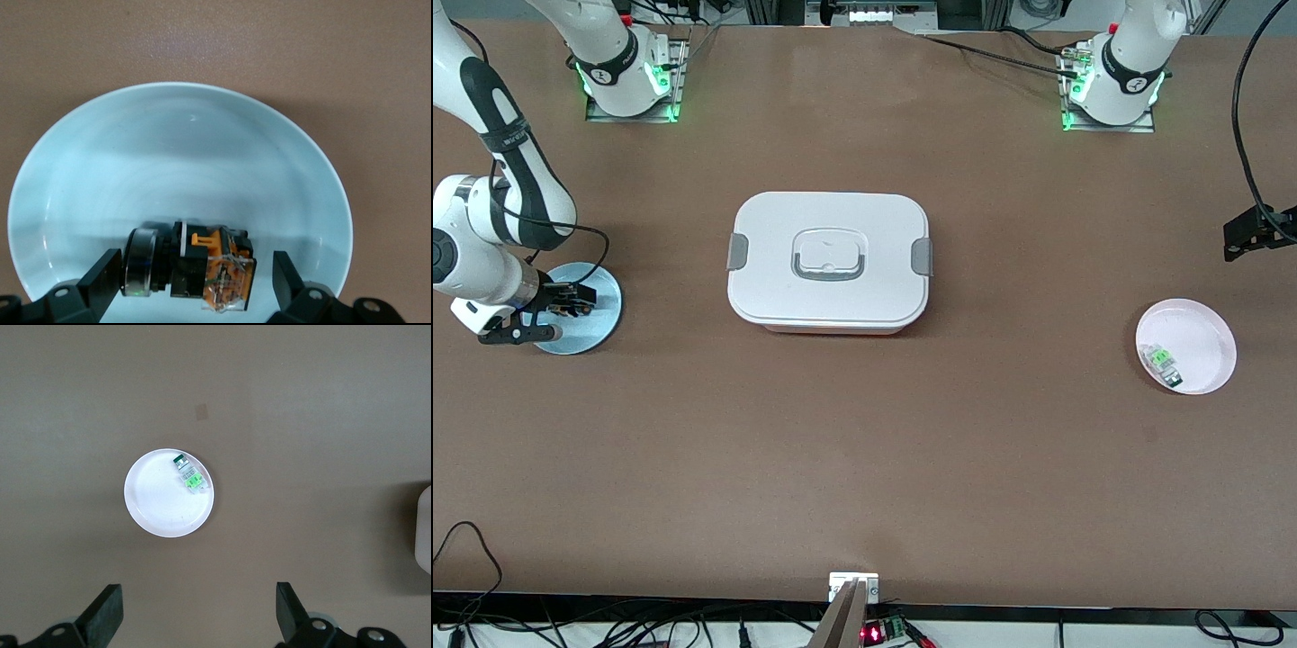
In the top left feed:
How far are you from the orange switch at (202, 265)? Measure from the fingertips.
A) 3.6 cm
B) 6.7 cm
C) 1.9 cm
A)
